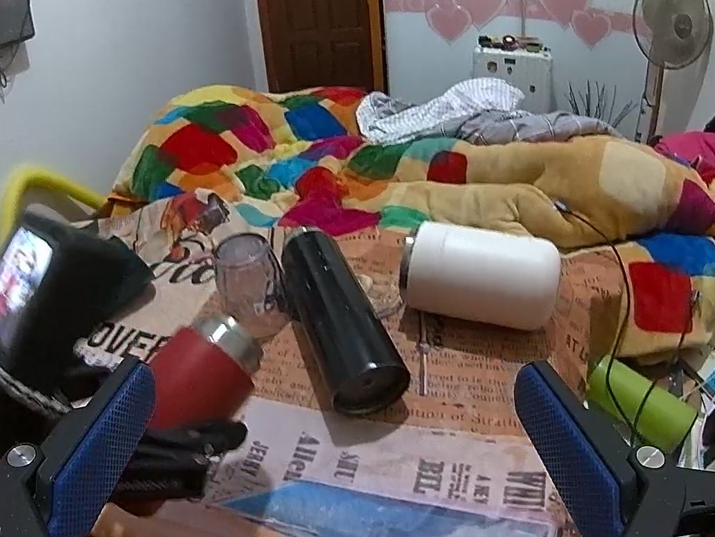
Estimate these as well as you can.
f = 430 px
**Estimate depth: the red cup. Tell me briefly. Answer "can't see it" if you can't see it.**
It's roughly 221 mm from the lens.

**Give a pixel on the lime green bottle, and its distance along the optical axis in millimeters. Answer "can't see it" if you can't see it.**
(639, 401), 392 mm

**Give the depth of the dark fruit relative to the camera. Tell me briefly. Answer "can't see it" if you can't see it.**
can't see it

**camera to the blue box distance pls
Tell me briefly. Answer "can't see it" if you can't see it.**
can't see it

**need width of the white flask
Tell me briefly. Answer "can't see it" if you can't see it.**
Roughly 81 mm.

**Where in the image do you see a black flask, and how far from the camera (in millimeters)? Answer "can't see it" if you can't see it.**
(341, 321), 331 mm

